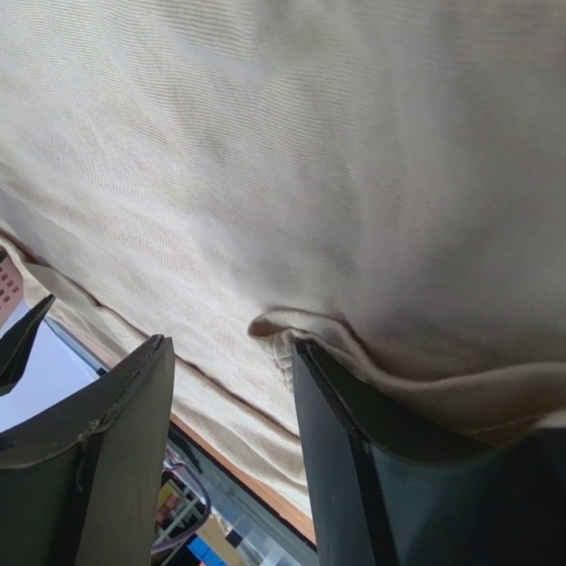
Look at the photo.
How far left/right must the TCP travel to sit in line with the cloth located at (416, 181)?

Right 1.2 inches

